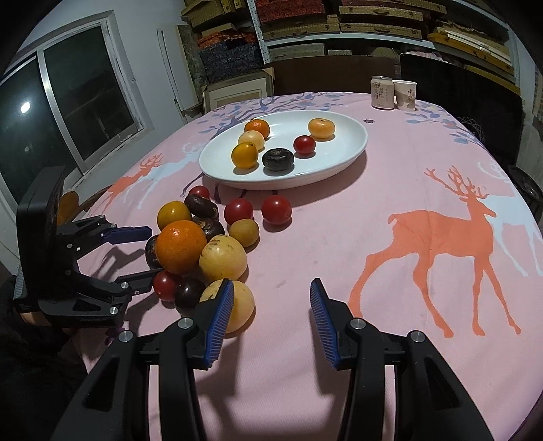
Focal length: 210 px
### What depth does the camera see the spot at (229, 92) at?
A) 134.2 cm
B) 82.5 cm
A

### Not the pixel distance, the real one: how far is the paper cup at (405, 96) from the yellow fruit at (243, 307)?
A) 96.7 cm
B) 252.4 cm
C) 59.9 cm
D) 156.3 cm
C

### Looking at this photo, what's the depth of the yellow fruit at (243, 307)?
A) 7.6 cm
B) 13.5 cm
B

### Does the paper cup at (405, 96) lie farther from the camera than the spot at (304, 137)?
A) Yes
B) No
A

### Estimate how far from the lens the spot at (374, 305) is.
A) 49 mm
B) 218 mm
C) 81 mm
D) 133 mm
D

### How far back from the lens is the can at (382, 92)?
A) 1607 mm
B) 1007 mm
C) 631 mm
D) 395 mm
D

